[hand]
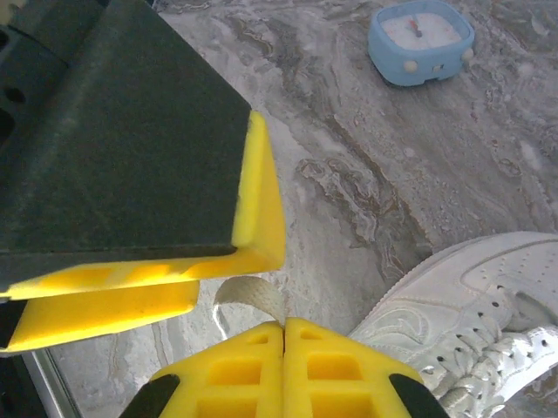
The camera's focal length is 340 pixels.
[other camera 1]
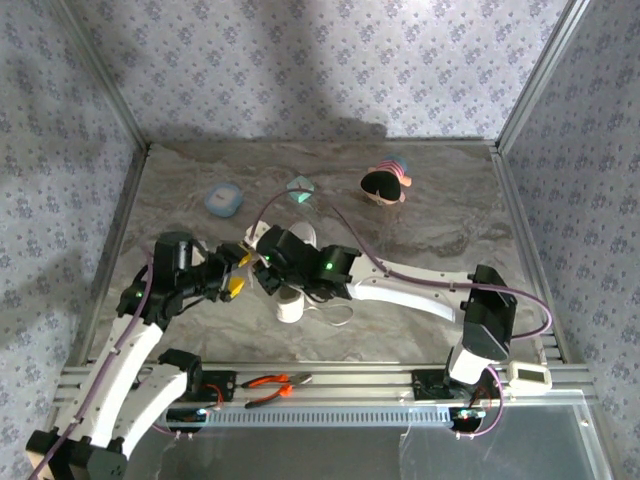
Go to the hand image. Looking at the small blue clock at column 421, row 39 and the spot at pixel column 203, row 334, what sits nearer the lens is the spot at pixel column 203, row 334.
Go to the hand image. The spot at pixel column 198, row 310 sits 28.9 centimeters from the camera.
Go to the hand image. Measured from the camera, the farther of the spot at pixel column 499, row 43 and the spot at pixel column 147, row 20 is the spot at pixel column 499, row 43.
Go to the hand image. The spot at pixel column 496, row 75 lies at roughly 36.7 centimeters from the camera.
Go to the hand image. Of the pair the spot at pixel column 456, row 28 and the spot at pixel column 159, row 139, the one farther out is the spot at pixel column 456, row 28.
